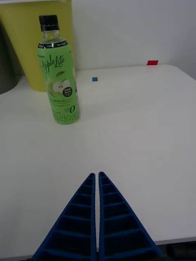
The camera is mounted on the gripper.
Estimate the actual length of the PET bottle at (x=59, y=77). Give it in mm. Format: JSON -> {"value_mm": 202}
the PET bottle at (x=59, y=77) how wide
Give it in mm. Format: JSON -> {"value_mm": 59}
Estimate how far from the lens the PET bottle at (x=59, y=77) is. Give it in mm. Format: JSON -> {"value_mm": 296}
